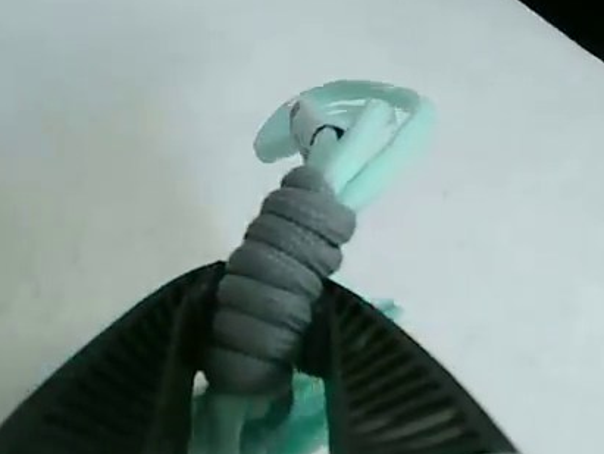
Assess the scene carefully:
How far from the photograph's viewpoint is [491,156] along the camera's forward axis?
1.200 feet

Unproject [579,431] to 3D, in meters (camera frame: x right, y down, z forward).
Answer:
(0.135, 0.099, 0.334)

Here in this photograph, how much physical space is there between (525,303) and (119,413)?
291 mm

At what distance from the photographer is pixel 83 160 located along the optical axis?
1.069 ft

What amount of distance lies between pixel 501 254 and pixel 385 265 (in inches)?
2.50

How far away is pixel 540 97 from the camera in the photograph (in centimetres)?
38.0

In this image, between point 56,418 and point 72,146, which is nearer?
point 56,418

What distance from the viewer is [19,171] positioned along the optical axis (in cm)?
31.9

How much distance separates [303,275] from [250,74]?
0.245 meters

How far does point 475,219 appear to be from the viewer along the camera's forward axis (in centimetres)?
35.4

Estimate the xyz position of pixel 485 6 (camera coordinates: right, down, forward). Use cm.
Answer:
(11.0, -13.2, 39.0)

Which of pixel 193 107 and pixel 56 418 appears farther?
pixel 193 107

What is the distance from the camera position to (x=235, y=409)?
124mm

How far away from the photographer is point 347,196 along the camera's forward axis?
143mm

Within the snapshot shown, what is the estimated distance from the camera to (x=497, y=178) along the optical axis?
14.28 inches

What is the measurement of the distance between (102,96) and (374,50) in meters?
0.151

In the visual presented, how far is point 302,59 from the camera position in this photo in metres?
0.361

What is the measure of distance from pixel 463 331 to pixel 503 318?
0.023m

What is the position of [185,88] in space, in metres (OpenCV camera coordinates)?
(-0.061, -0.073, 0.345)

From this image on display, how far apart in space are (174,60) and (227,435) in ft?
0.863

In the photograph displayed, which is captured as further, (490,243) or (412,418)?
(490,243)
